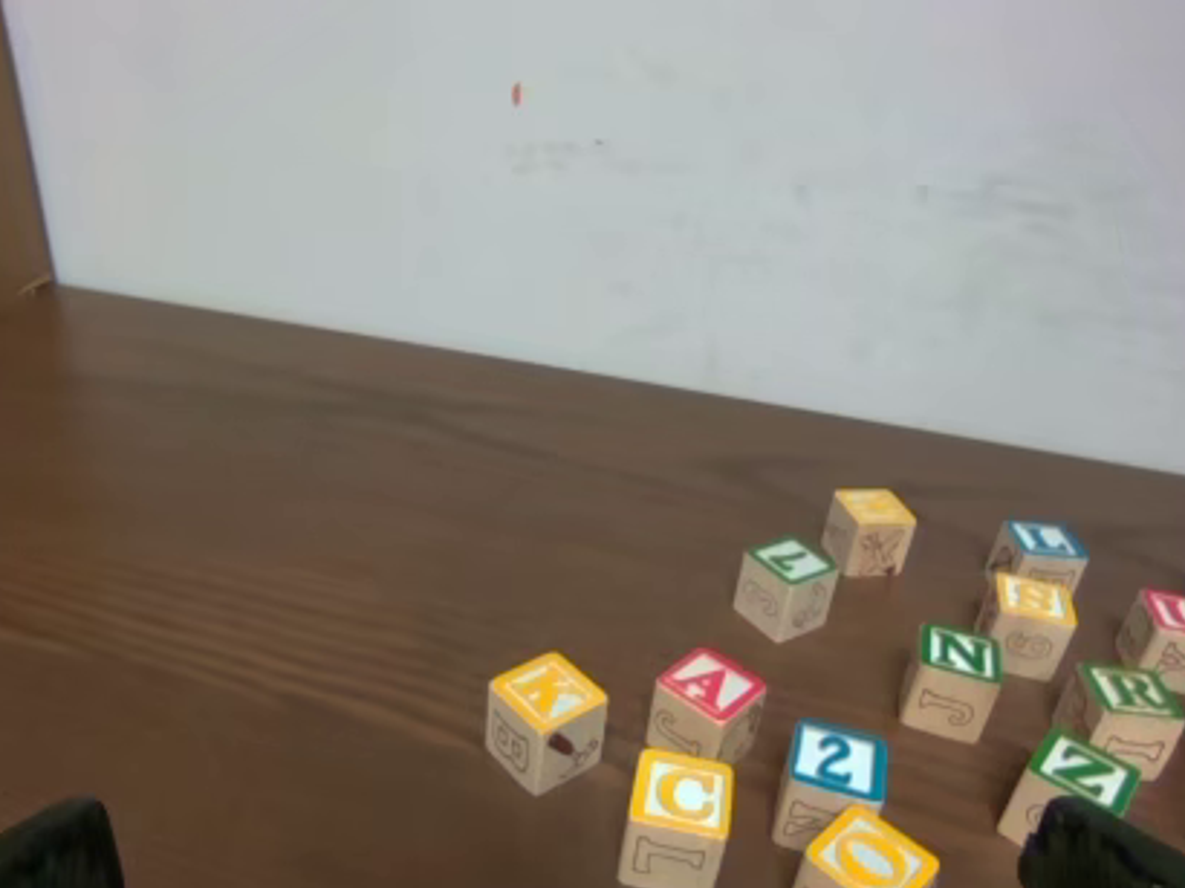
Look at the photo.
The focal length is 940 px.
Q: Would it be wrong to say the yellow-faced cube at (868, 533) is in the left half of the picture?
A) yes
B) no
A: A
Q: Would the block at (868, 869) lead if the block at (868, 869) and the yellow-faced cube at (868, 533) got reeled in toward the camera together?
A) yes
B) no
A: A
